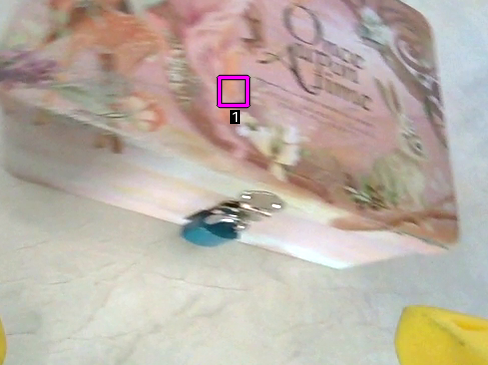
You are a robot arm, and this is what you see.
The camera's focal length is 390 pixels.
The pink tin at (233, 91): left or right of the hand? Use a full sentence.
From the hand's current position, the pink tin at (233, 91) is to the right.
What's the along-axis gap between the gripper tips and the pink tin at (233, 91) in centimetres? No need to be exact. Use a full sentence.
The forward offset of the pink tin at (233, 91) from the gripper's fingertips along the tool axis is 11 cm.
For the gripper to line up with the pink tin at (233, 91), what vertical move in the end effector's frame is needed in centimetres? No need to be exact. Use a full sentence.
The vertical component of the pink tin at (233, 91)'s offset from the gripper axis, in the wrist image, is 3 cm up.
